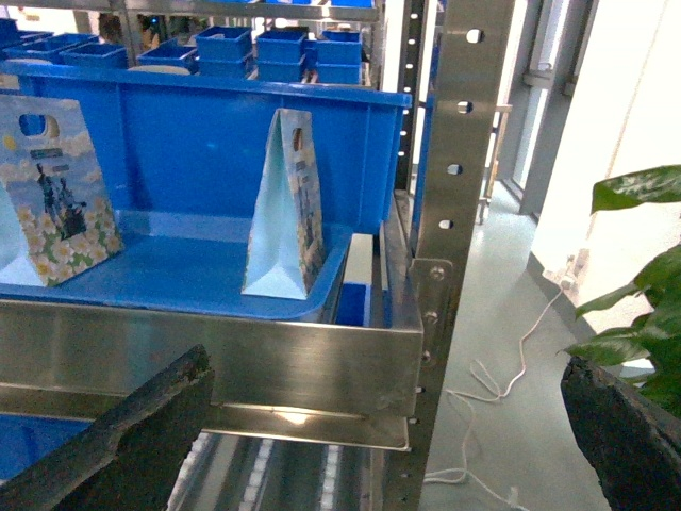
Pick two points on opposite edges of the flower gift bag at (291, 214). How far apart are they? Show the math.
True span ≈ 17.3 cm
Edges: (280, 297), (305, 111)
Apparent span = √((305 − 280)² + (297 − 111)²) = 188 px
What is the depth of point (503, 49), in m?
0.31
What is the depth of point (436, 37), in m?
0.33
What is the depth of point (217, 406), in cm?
30.6
